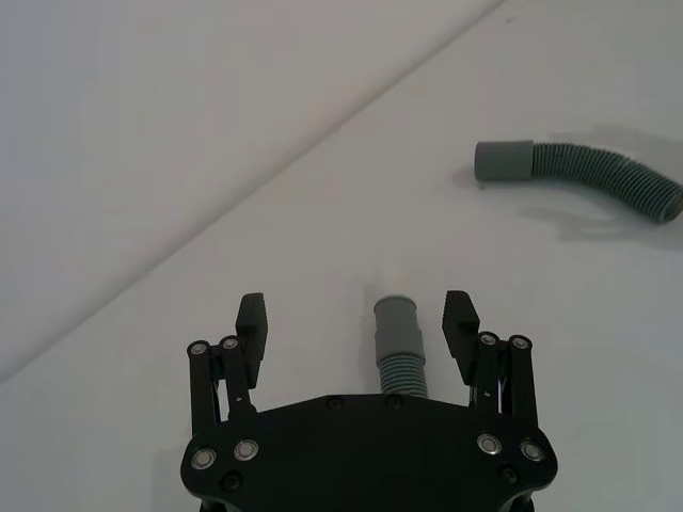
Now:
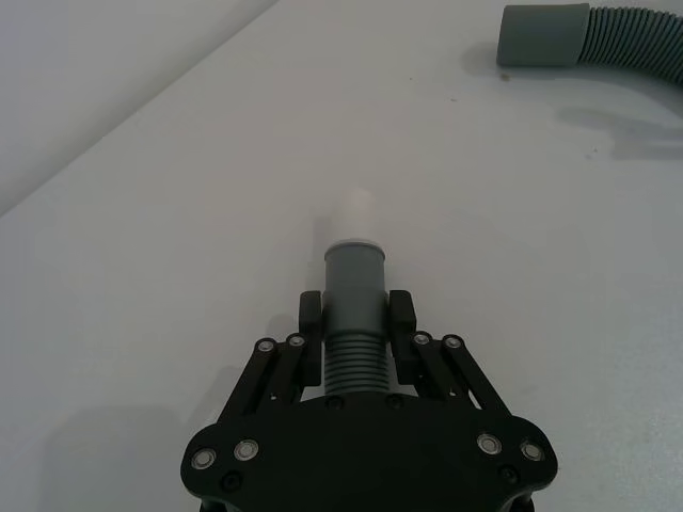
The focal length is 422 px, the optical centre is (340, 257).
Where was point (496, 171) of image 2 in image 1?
[474, 252]
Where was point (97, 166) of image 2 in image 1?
[199, 255]
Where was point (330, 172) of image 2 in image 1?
[357, 255]
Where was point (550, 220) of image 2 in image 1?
[512, 285]
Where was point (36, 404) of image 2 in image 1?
[161, 406]
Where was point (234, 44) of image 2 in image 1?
[291, 171]
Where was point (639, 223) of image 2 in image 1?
[578, 286]
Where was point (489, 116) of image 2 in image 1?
[470, 215]
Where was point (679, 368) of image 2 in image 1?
[604, 384]
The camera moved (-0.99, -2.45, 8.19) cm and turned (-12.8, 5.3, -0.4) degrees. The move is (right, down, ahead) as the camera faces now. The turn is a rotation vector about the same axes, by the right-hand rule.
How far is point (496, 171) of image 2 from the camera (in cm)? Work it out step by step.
Match in image 1: (474, 252)
Lens distortion: small
Corrected for the turn = (474, 252) rotated by (12.8, -5.3, 0.4) degrees = (435, 158)
Parallax in x = 435 - 496 = -61 px
Pixels from centre = 435 - 340 = 95 px
Depth = (focal length · move right - pixels from centre · move ahead) / parallax = (422 · (-0.99) - 95 · 8.19) / (-61) = (-417.78 - 778.05) / (-61) = -1195.83 / (-61) = 19.6 cm
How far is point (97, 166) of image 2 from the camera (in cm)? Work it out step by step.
Match in image 1: (199, 255)
Lens distortion: small
Corrected for the turn = (199, 255) rotated by (12.8, -5.3, 0.4) degrees = (150, 156)
Parallax in x = 150 - 97 = 53 px
Pixels from centre = 150 - 340 = -190 px
Depth = (focal length · move right - pixels from centre · move ahead) / parallax = (422 · (-0.99) - (-190) · 8.19) / 53 = (-417.78 - (-1556.1)) / 53 = 1138.32 / 53 = 21.5 cm
